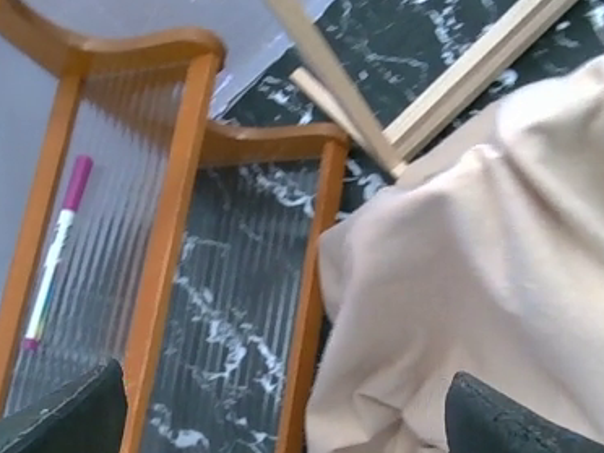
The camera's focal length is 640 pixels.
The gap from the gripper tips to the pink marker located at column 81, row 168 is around 35.5 cm.
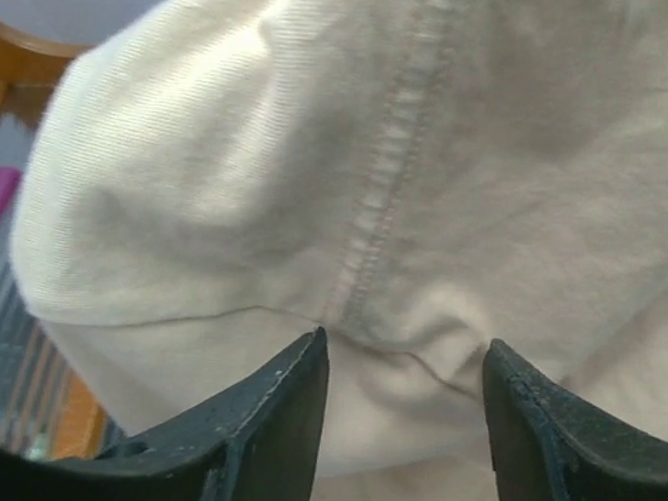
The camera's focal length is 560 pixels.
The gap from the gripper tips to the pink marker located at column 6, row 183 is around 30.2 cm.
